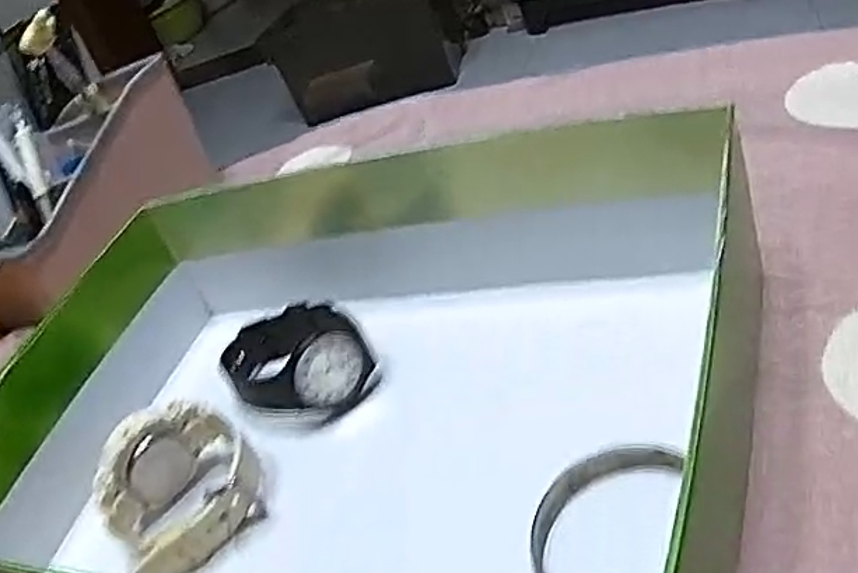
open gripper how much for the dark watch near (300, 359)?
5.6 centimetres

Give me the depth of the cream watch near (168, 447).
32.2 centimetres

